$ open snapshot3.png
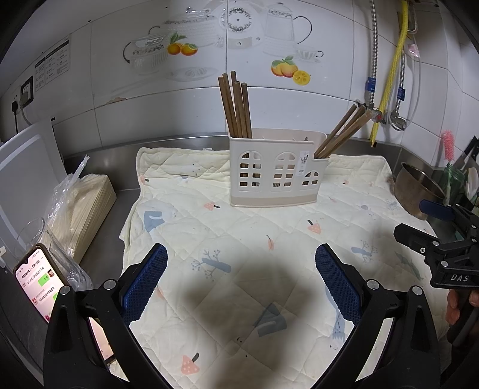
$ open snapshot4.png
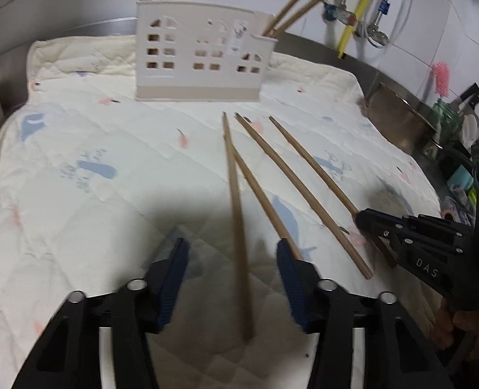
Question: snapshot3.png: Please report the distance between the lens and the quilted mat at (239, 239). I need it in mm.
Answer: 301 mm

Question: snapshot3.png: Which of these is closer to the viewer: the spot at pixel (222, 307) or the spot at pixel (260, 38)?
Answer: the spot at pixel (222, 307)

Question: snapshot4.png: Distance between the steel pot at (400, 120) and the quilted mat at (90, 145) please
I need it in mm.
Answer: 520 mm

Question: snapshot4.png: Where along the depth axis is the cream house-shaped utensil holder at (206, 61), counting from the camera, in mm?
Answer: 239 mm

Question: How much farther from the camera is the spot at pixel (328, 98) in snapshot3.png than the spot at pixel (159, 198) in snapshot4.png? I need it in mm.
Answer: 225 mm

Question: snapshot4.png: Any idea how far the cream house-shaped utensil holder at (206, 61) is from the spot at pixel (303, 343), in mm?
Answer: 312 mm

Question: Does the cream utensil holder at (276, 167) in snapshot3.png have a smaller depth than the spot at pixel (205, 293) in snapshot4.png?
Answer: no

